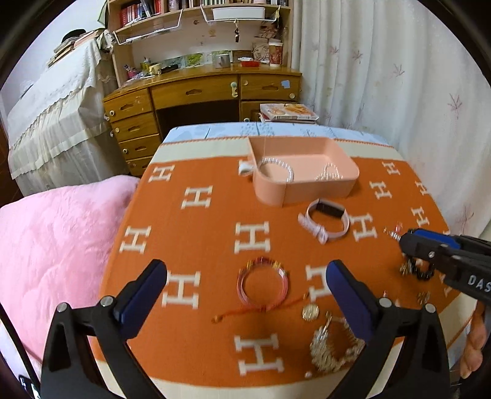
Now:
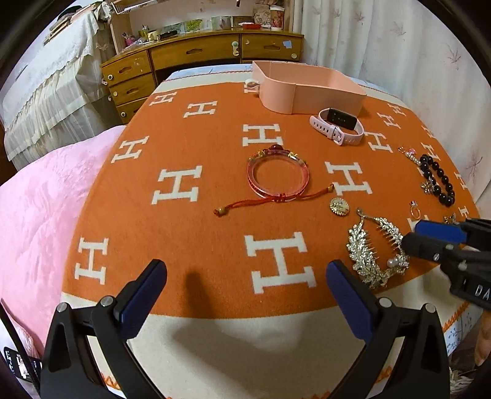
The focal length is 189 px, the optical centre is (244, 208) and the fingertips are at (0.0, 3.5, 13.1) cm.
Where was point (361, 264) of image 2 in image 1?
[319, 358]
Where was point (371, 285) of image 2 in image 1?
[325, 371]
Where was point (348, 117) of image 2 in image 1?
[336, 209]
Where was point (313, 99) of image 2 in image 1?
[303, 192]
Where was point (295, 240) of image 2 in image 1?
[271, 340]
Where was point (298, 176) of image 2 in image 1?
[279, 287]
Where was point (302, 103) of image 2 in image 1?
[292, 196]
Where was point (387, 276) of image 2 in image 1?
[341, 362]
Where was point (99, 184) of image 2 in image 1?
[111, 274]
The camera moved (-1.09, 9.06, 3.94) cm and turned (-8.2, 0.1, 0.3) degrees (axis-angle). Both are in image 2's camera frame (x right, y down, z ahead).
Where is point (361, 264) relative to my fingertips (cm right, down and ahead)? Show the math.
In image 1: (319, 358)
Lens distortion: too large to triangulate
Estimated depth ≈ 11.9 cm
Right of the camera ≈ 8.9 cm
Down from the camera ≈ 4.3 cm
Offset = (right, down, depth) - fingertips = (8.9, 4.3, 11.9) - (0.0, 3.5, 13.1) = (8.9, 0.8, -1.2) cm
Between the fingers? no
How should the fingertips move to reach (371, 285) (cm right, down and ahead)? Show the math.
In image 1: (325, 371)
Lens distortion: too large to triangulate
Estimated depth ≈ 11.1 cm
Right of the camera ≈ 9.7 cm
Down from the camera ≈ 5.9 cm
Offset = (right, down, depth) - fingertips = (9.7, 5.9, 11.1) - (0.0, 3.5, 13.1) = (9.7, 2.4, -2.0) cm
Between the fingers? no
